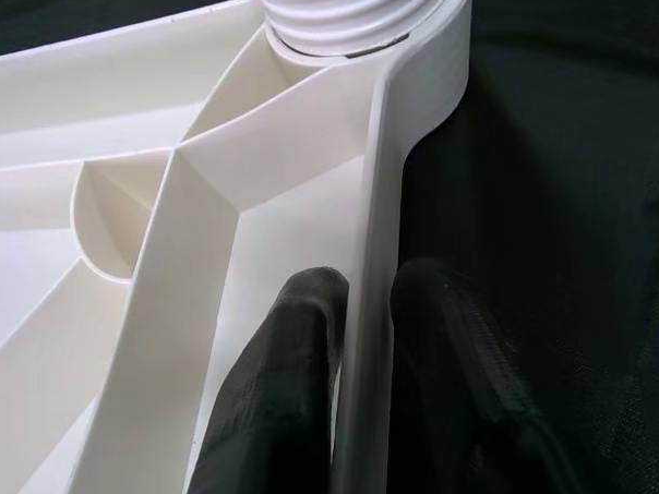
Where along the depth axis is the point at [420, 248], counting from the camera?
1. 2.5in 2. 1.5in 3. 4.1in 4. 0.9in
3. 4.1in
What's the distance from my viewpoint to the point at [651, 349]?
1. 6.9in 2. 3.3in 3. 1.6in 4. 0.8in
2. 3.3in
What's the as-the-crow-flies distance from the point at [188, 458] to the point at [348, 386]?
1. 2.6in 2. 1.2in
1. 2.6in
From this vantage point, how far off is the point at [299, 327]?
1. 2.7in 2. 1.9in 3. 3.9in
1. 2.7in
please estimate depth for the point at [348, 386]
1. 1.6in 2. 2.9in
2. 2.9in
